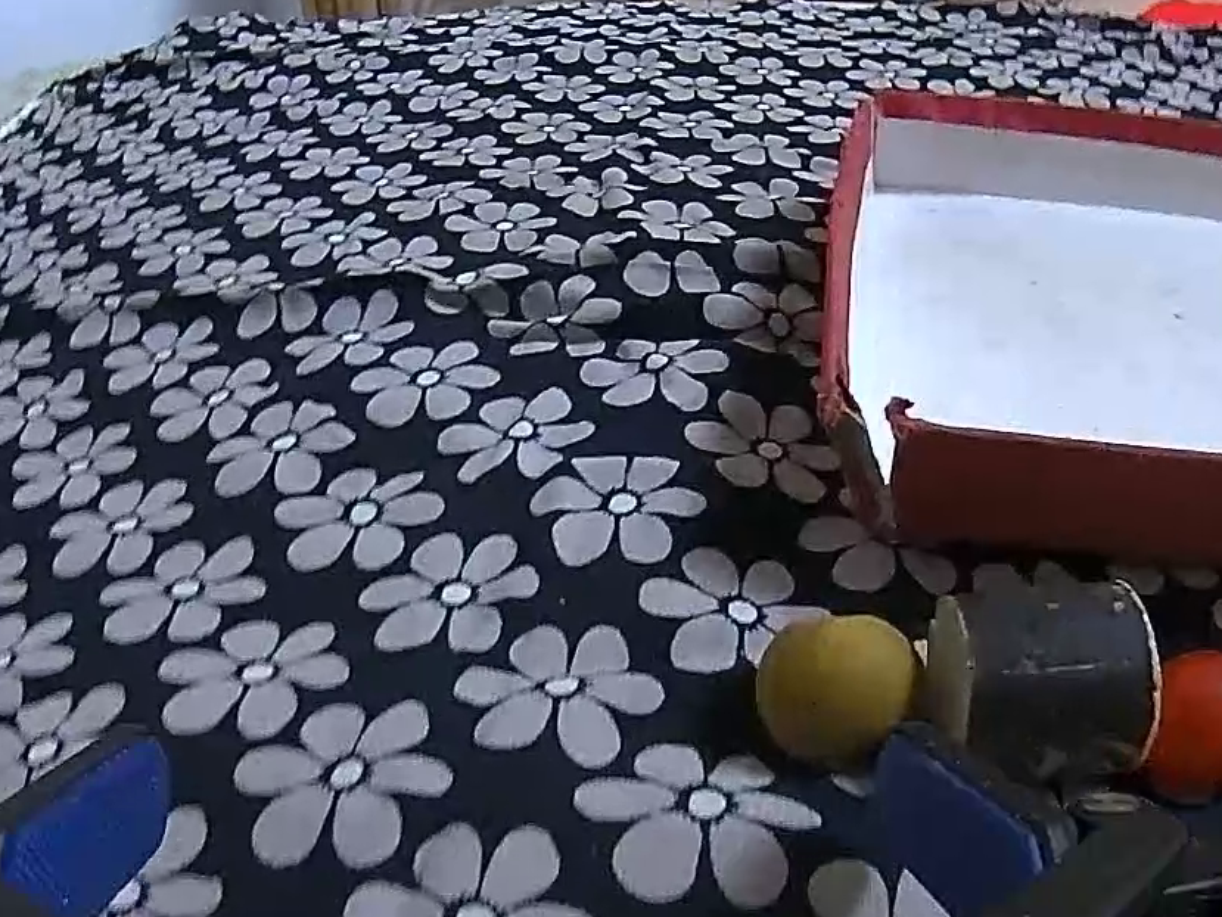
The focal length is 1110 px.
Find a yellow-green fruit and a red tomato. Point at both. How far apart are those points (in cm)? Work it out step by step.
Yellow-green fruit: at (833, 684), depth ≈ 17.4 cm
Red tomato: at (1218, 711), depth ≈ 16.0 cm
Difference across the image ≈ 6.9 cm
Depth difference = 17.4 − 16.0 = 1.4 cm
Straight-line distance = √(difference across the image² + depth difference²) = √(6.9² + 1.4²) = 7.0 cm
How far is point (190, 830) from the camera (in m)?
0.178
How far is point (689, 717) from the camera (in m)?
0.193
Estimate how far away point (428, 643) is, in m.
0.217
